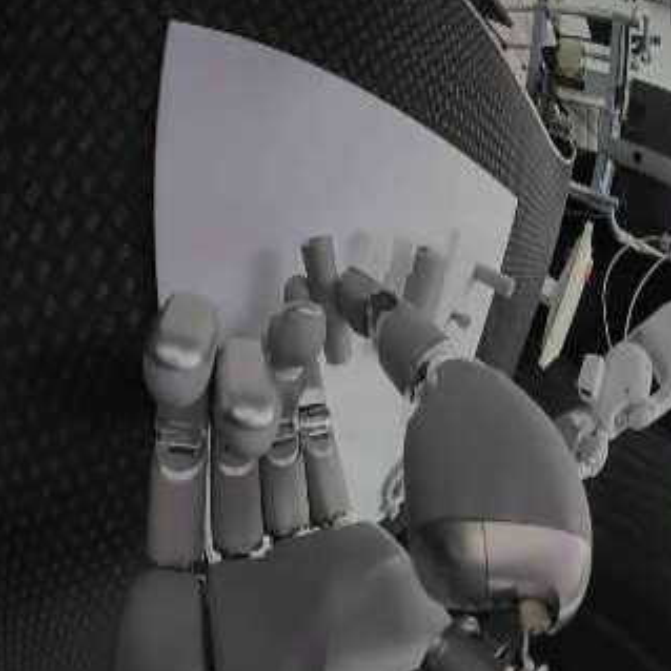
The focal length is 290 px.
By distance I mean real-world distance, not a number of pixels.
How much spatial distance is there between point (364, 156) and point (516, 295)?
0.427 m

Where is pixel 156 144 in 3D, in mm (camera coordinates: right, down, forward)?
(-71, -61, 90)

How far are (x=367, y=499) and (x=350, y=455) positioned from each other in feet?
0.319

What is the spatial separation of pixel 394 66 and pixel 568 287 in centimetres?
135.5

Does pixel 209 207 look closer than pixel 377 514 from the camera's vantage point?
Yes

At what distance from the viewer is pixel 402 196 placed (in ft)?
0.586

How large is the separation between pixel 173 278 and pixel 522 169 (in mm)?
399

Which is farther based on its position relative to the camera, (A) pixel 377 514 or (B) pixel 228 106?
(A) pixel 377 514

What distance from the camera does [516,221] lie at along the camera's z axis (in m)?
0.334

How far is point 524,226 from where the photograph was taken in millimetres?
363

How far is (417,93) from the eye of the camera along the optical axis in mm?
159

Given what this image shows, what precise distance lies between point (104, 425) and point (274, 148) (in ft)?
0.450

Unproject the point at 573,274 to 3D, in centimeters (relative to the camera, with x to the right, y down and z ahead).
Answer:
(108.6, -24.7, 100.1)

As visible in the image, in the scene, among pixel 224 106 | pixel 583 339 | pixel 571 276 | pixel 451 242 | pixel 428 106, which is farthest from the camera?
pixel 583 339

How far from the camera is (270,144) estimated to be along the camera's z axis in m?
0.117

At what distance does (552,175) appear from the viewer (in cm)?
38.6

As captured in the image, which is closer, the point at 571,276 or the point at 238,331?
the point at 238,331

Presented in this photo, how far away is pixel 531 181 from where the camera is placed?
329mm

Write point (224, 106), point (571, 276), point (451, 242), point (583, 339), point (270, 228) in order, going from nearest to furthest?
point (224, 106), point (270, 228), point (451, 242), point (571, 276), point (583, 339)

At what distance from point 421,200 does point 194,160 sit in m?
0.152

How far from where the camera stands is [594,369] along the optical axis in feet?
0.943

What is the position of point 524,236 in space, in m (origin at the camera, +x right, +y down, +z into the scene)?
(0.299, -0.132, 0.378)

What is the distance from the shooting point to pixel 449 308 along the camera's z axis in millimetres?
263
